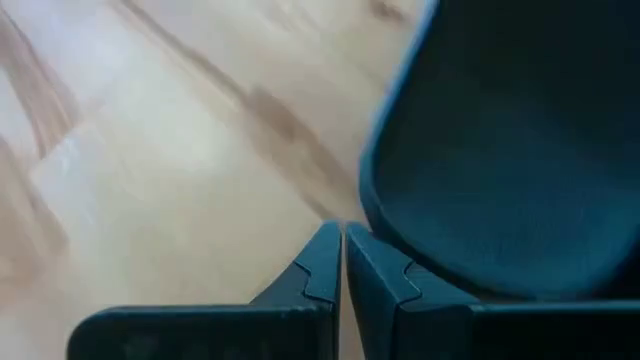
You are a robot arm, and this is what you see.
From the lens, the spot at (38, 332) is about 14.2 centimeters away.
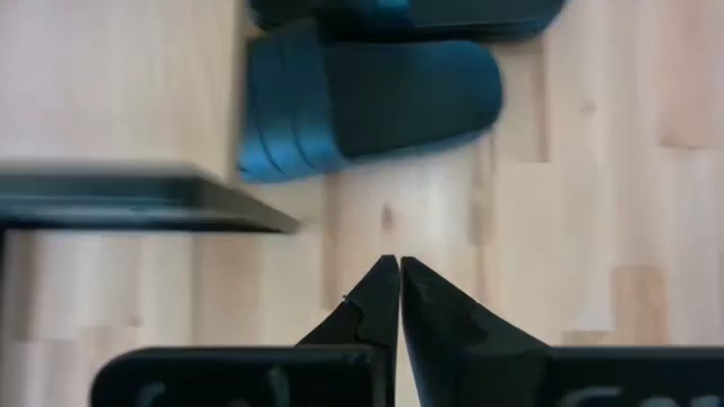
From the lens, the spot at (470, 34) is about 26.9 centimeters away.
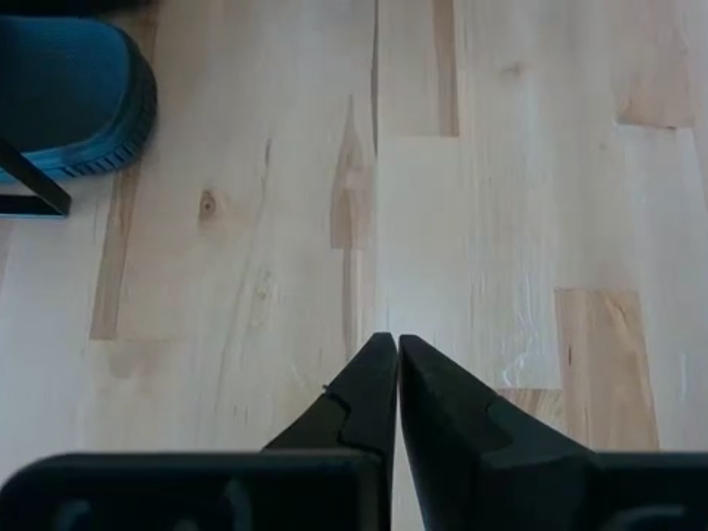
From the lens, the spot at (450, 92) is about 25.8 centimeters away.
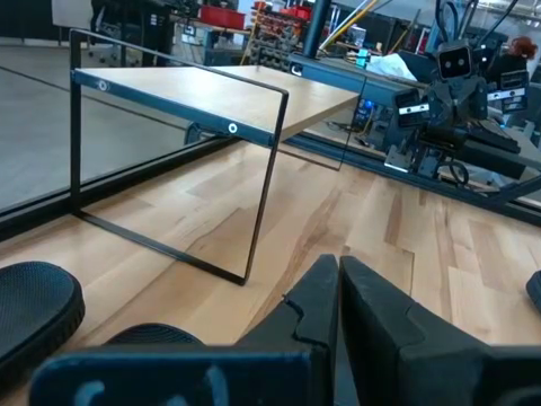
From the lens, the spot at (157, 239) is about 39.7 centimeters away.
